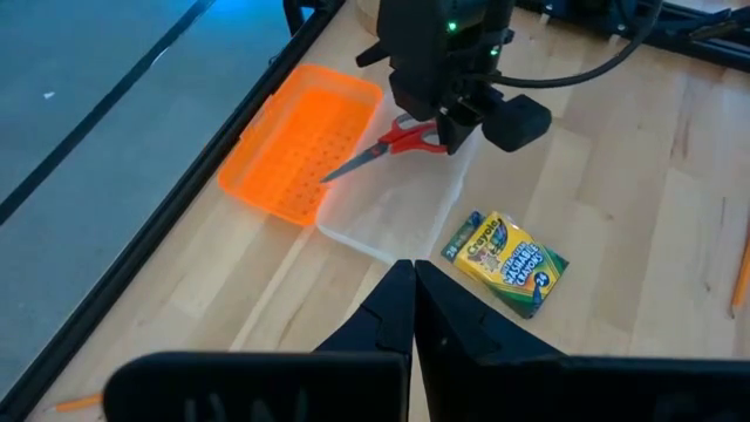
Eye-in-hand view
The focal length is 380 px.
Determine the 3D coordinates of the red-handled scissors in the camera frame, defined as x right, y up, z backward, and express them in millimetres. 39, 98, -456
